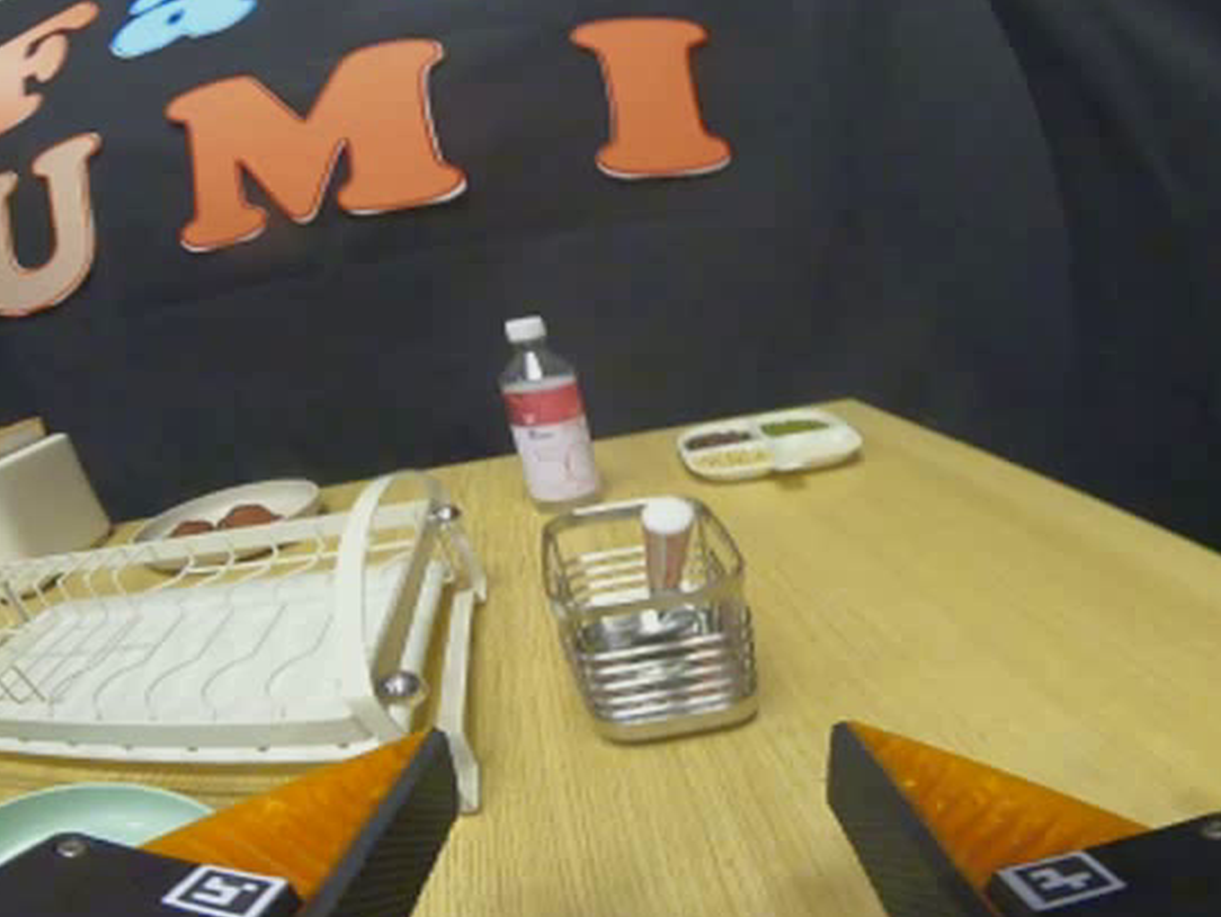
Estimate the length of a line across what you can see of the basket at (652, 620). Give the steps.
True span ≈ 7.6 cm
Edges: (558, 630), (746, 605)
Apparent span = √((746 - 558)² + (630 - 605)²) = 190 px
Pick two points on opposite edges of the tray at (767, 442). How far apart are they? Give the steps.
True span ≈ 16.5 cm
Edges: (678, 457), (859, 433)
Apparent span = √((859 - 678)² + (457 - 433)²) = 183 px
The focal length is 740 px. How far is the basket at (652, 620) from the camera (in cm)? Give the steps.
Depth = focal length · true span / apparent span = 740 · 7.6 / 190 = 29.6 cm
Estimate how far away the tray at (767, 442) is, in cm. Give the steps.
Depth = focal length · true span / apparent span = 740 · 16.5 / 183 = 66.7 cm
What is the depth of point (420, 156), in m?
0.713
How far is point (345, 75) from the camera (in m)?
0.667
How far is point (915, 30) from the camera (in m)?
0.695
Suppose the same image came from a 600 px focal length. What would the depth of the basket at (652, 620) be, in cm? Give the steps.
Depth = focal length · true span / apparent span = 600 · 7.6 / 190 = 24.0 cm
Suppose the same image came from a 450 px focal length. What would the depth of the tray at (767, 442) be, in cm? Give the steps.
Depth = focal length · true span / apparent span = 450 · 16.5 / 183 = 40.6 cm
